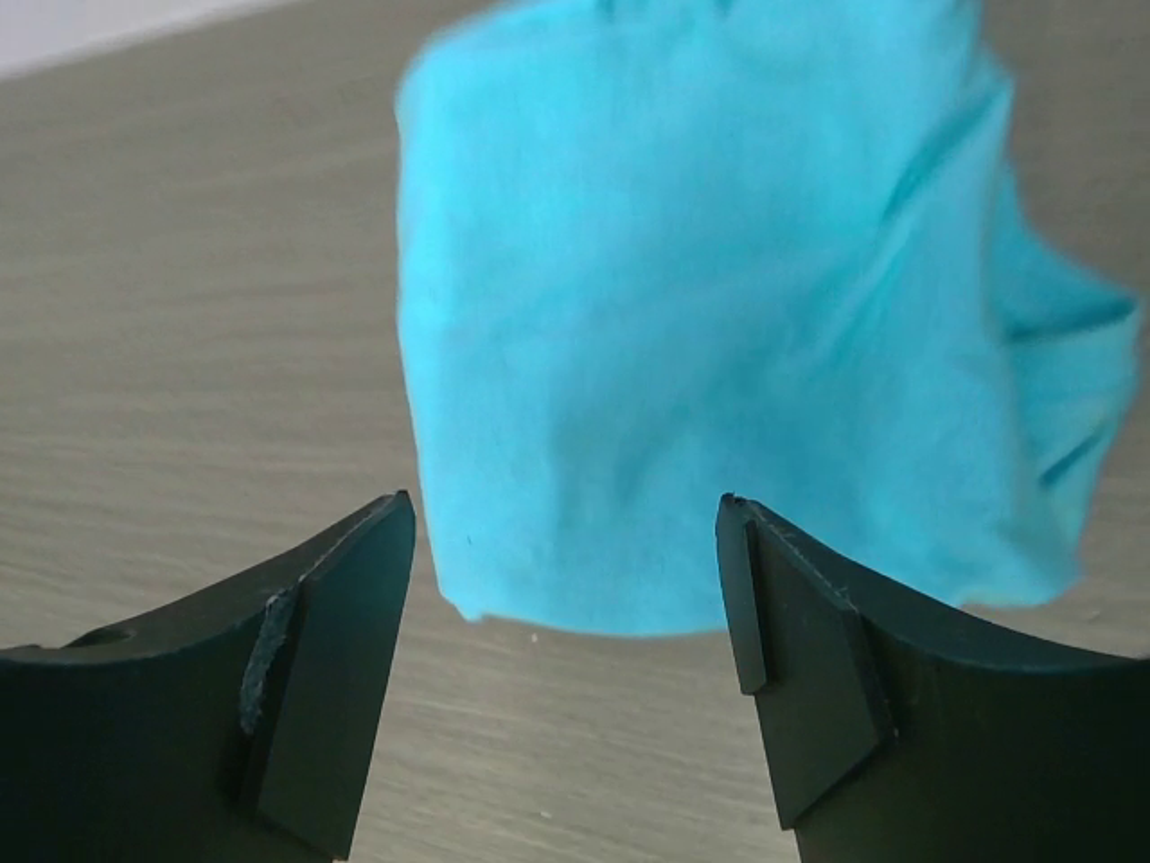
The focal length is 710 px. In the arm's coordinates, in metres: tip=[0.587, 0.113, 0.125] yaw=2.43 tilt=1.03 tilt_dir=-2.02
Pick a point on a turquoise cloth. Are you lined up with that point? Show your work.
Turquoise cloth: at (721, 250)
Spot straight below the gripper: (662, 511)
Error right in the image ≈ 0.019 m
Error up in the image ≈ 0.080 m
Image right, in the arm's axes = (cos(yaw), sin(yaw)) = (cos(2.43), sin(2.43)) = (-0.757, 0.653)
Image up, in the arm's axes = (-sin(yaw), cos(yaw)) = (-0.653, -0.757)
Move = error right · image right + error up · image up = 0.019 · (-0.757, 0.653) + 0.080 · (-0.653, -0.757) = (-0.067, -0.048) m
New position = tip + move = (0.587, 0.113) + (-0.067, -0.048) = (0.520, 0.065) m
Distance to move = √((-0.067)² + (-0.048)²) = 0.082 m
Lined up (within 0.02 m)? 0.082 ≥ 0.02, so no
